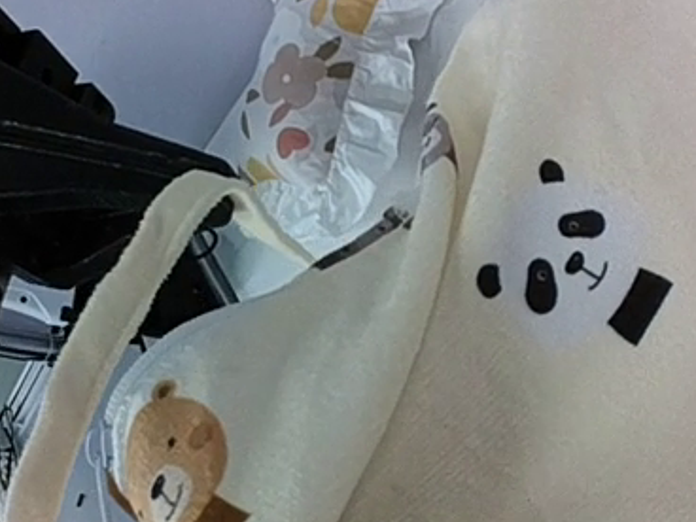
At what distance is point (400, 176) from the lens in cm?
52.9

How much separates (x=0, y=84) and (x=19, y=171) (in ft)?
0.106

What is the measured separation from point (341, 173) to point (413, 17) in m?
0.152

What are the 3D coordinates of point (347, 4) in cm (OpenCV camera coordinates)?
(0.2, -21.6, 52.0)

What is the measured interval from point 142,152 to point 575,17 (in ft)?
0.418

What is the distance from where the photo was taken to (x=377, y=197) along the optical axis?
0.531 meters

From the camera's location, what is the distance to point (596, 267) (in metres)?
0.142

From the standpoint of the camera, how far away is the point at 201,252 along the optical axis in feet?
2.217

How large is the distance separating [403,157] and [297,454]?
1.517 ft

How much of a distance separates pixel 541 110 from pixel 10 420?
3.215 ft

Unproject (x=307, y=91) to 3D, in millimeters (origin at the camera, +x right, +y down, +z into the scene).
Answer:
(-32, -138, 518)

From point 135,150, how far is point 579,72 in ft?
0.390

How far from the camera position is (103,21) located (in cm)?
58.8

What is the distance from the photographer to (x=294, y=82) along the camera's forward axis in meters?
0.521

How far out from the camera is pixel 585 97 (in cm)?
16.2

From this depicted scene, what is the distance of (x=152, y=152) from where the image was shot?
14.9 cm

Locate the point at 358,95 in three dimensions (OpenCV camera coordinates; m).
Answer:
(0.010, -0.135, 0.520)

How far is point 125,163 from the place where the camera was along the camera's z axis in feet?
0.485
